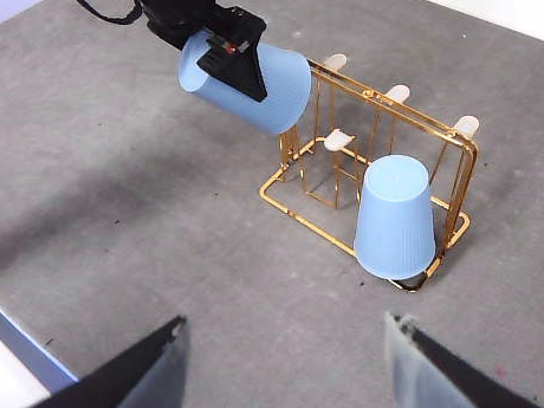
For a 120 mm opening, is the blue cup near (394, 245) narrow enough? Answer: Yes.
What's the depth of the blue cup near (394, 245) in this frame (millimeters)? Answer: 483 mm.
